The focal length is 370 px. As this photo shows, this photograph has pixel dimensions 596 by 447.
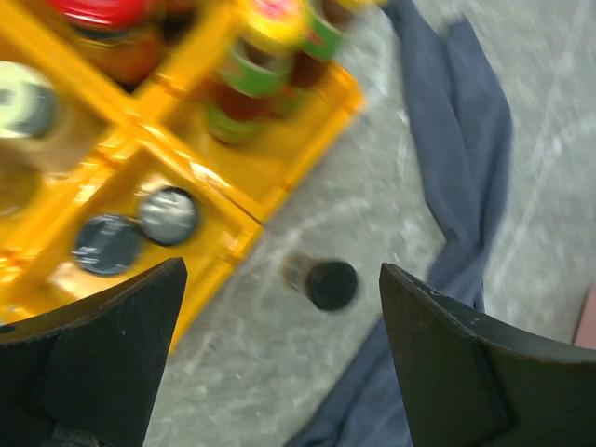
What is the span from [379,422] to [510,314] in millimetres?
216

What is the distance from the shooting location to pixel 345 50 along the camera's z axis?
0.394 meters

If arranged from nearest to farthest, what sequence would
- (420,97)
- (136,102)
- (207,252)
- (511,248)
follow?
1. (136,102)
2. (207,252)
3. (420,97)
4. (511,248)

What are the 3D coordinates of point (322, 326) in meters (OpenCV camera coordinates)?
(0.027, 0.105, 0.381)

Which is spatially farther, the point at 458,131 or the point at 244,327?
the point at 458,131

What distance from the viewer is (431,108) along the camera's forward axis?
1.327 ft

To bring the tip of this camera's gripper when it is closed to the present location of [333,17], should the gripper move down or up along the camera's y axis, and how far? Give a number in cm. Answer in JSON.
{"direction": "up", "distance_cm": 13.9}

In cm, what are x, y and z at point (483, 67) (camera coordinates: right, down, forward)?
(22.3, -18.9, 43.1)

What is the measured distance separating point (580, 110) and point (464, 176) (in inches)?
9.26

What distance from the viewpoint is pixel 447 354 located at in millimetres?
84

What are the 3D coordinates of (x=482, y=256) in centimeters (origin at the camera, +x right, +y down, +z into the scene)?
(21.2, 3.5, 41.4)

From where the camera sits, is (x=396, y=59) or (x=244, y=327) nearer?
(x=244, y=327)

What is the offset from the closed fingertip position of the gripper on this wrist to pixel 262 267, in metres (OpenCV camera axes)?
(-0.029, 0.024, 0.216)

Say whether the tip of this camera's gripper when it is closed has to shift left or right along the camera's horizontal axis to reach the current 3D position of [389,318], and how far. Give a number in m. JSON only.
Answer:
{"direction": "right", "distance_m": 0.040}

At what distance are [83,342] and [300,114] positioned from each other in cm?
33.0

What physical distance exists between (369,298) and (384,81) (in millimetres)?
242

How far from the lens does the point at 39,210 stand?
244 mm

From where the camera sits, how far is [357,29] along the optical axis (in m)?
0.399

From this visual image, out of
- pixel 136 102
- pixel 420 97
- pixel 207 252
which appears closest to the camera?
pixel 136 102

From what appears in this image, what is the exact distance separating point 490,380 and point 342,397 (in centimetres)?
35.0

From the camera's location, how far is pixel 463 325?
84 millimetres

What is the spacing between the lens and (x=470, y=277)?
1.334 ft

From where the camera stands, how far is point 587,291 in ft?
1.597

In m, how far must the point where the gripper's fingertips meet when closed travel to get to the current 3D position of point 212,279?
0.141

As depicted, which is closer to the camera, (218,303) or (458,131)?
(218,303)

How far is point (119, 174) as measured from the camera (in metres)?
0.274

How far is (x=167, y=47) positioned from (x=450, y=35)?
12.15 inches
